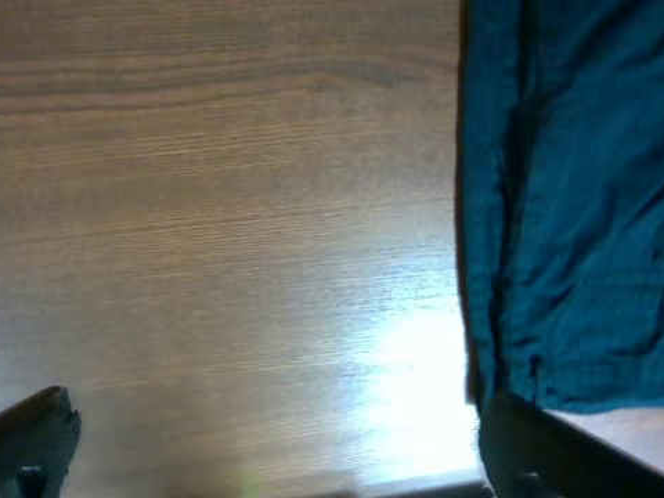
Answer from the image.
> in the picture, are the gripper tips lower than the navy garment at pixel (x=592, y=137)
yes
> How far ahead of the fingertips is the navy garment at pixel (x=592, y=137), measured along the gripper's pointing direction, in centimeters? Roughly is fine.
approximately 21 cm
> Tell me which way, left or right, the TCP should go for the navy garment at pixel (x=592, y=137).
right
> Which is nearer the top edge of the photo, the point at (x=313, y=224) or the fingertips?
the point at (x=313, y=224)
